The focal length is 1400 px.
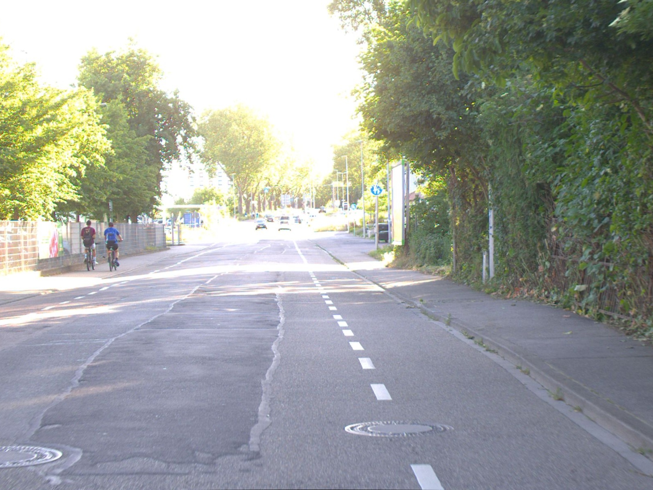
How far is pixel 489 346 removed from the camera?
15.9 metres

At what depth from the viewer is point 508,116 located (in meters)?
23.6

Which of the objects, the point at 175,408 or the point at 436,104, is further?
the point at 436,104

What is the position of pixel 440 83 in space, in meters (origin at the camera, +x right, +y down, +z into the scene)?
(2.15, -3.03, 26.39)

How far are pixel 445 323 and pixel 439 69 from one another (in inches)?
317

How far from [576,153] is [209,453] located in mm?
14023

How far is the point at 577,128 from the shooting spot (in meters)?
20.8

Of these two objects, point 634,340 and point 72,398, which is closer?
point 72,398

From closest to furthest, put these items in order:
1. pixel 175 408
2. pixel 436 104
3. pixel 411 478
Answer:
1. pixel 411 478
2. pixel 175 408
3. pixel 436 104

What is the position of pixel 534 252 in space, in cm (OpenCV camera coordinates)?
(356, 13, 2401)

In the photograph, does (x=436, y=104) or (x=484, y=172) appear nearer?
(x=436, y=104)

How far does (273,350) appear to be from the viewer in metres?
15.3

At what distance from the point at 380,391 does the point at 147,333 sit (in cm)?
651

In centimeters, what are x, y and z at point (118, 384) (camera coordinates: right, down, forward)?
(-185, 122, 1239)

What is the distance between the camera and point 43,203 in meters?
45.3

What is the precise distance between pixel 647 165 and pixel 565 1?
13.4ft

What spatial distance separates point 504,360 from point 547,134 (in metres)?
8.76

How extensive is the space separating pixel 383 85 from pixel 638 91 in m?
14.1

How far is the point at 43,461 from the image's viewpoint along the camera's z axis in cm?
849

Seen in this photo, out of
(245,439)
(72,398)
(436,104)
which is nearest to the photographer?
(245,439)

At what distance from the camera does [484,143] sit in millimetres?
27201

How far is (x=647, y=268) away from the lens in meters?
16.5

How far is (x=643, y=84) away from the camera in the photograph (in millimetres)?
14406
